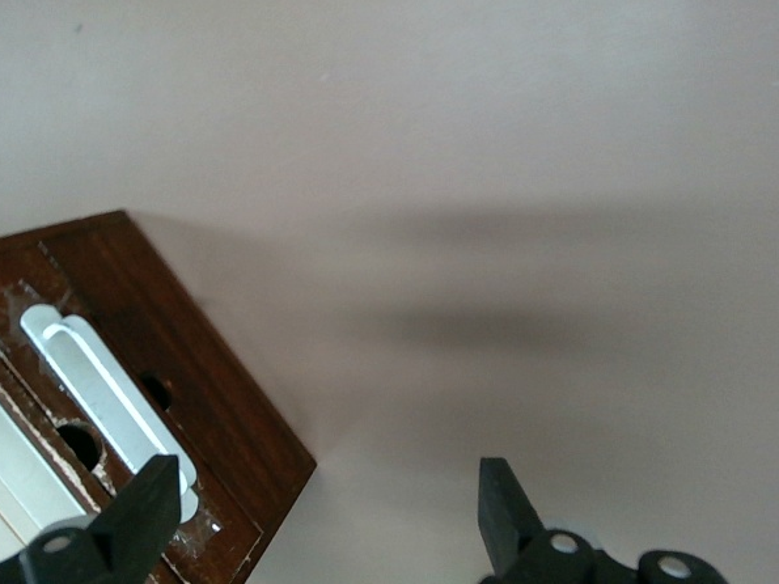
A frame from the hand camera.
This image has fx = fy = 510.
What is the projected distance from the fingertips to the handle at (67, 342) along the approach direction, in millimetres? 230 millimetres.
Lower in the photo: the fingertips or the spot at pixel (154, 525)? The spot at pixel (154, 525).
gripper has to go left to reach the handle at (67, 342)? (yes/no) Yes.
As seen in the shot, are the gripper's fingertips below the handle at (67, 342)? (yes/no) Yes.
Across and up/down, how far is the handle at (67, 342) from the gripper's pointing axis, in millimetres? Left 219 millimetres; down 37 millimetres.
